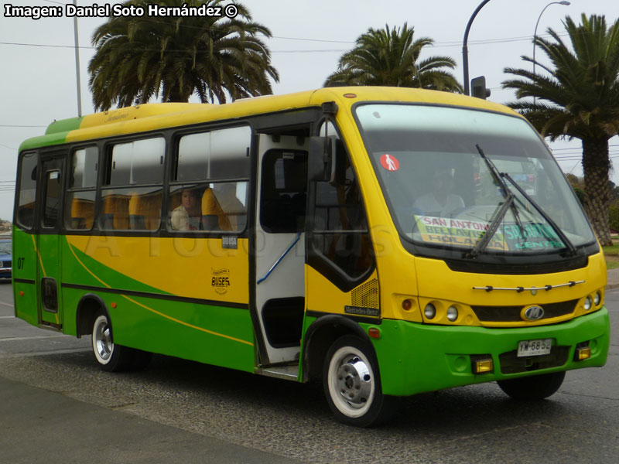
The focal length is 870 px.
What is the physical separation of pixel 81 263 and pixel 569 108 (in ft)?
69.6

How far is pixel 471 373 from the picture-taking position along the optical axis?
605cm

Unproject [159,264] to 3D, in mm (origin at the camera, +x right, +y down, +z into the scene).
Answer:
(-1497, 329, 8742)

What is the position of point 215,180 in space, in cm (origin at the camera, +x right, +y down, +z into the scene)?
(-87, -47, 806)

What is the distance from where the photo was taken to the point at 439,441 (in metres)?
6.07

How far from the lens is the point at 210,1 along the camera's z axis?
25.8 meters

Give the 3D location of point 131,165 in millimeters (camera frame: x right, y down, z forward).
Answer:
(-1925, -714, 9438)

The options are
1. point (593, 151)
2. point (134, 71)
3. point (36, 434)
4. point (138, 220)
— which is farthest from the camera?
point (593, 151)

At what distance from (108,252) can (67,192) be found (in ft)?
4.55

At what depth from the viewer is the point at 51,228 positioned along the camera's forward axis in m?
10.8

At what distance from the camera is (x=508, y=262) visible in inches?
244

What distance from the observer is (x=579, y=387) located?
7.94 m

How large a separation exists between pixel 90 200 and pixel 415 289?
525 centimetres

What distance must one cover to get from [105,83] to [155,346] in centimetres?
1833

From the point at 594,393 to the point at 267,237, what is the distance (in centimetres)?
317

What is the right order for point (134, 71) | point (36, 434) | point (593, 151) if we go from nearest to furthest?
point (36, 434), point (134, 71), point (593, 151)

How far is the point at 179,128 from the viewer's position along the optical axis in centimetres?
869

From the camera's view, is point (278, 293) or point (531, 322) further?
point (278, 293)

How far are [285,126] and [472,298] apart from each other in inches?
88.4

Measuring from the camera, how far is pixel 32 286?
1119 centimetres

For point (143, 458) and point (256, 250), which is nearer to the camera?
point (143, 458)

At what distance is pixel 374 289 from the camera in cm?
623

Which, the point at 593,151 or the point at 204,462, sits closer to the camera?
the point at 204,462
